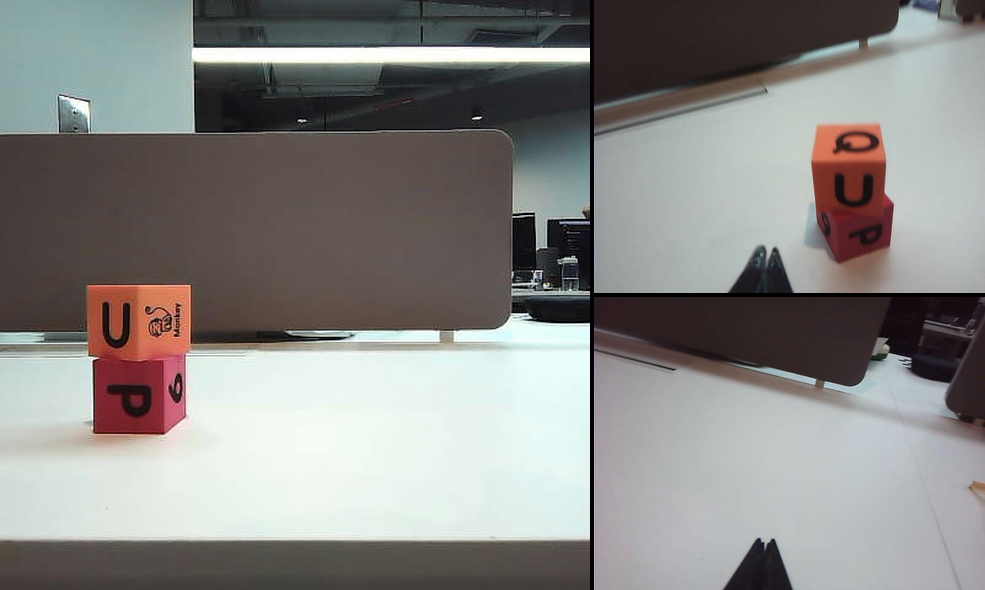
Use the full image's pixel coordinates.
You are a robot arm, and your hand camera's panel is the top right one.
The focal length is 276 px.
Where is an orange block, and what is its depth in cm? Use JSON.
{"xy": [849, 168], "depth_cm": 19.8}
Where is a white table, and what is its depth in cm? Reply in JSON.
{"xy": [686, 195], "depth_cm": 34.5}
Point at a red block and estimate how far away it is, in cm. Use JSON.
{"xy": [858, 232], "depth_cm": 22.9}
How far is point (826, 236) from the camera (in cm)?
26.2
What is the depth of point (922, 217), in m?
0.273
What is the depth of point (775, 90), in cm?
59.9
